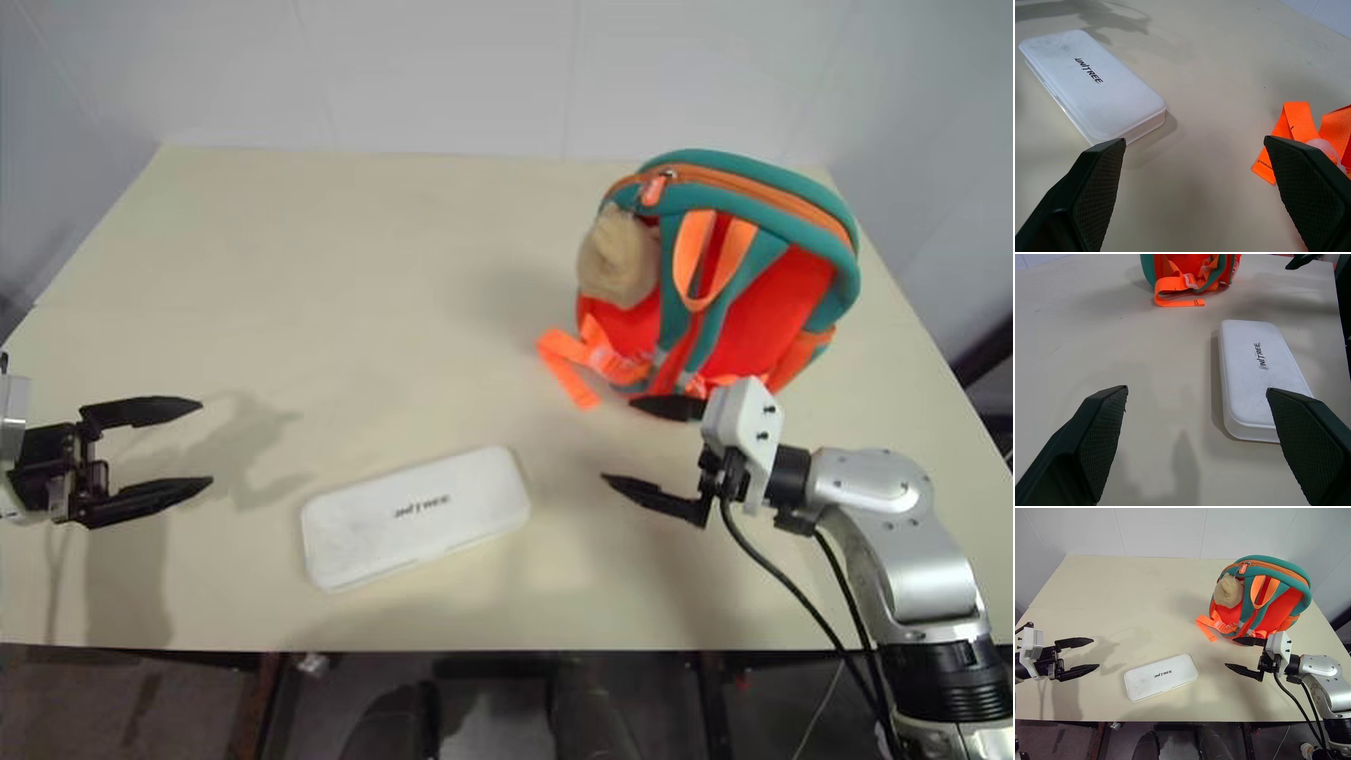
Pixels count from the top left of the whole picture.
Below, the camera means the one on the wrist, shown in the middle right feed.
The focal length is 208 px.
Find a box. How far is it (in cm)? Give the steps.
Pixel: (1259, 378)
Edge pixels: (1221, 383), (1303, 377)
Size in pixels = √((1303 − 1221)² + (383 − 377)²) = 82 px
Physical size ≈ 8.5 cm
Depth = focal length × physical size / size in pixels = 208 × 8.5 / 82 = 21.6 cm
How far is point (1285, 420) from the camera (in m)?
0.09
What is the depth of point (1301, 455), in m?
0.07
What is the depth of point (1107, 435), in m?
0.08
